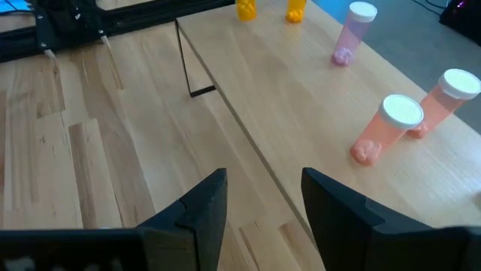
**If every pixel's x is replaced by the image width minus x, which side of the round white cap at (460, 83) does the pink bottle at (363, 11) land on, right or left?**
right

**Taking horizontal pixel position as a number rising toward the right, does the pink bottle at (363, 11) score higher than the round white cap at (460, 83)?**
no

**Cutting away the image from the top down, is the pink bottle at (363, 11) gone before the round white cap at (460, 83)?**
yes

